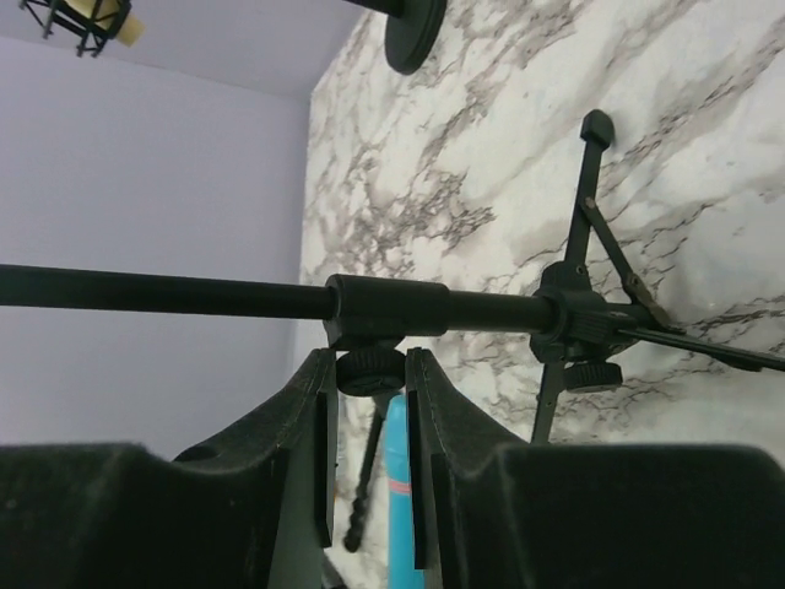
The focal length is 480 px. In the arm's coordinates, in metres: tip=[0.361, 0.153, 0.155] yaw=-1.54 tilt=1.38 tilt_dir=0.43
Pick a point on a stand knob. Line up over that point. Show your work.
Stand knob: at (372, 369)
Going straight down, the gripper lands at: (576, 370)
Gap right in the image ≈ 0.010 m (measured in the arm's xy plane; from this camera angle, the point appears left of the landing spot)
Gap up in the image ≈ -0.003 m
Image right, in the arm's axes = (cos(yaw), sin(yaw)) = (cos(-1.54), sin(-1.54)) = (0.031, -1.000)
Image up, in the arm's axes = (-sin(yaw), cos(yaw)) = (1.000, 0.031)
Move = gap right * image right + gap up * image up = 0.010 * (0.031, -1.000) + (-0.003) * (1.000, 0.031) = (-0.003, -0.010) m
New position = tip + move = (0.361, 0.153) + (-0.003, -0.010) = (0.358, 0.143) m
Distance to move = sqrt((-0.003)^2 + (-0.010)^2) = 0.010 m
Lined up to begin with (within 0.02 m)? 0.010 < 0.02, so yes
